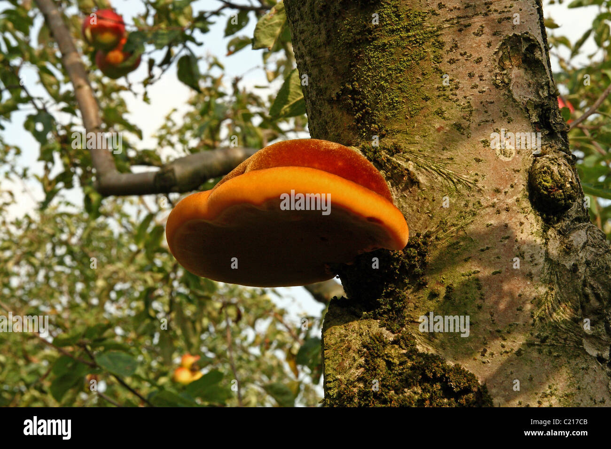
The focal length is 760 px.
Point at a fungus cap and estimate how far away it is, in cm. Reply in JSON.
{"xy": [277, 232], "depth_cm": 47.6}
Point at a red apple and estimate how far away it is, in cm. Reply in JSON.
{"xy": [116, 61], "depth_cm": 127.9}
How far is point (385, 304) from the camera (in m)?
0.47
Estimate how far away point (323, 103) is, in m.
0.52
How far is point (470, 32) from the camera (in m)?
0.49
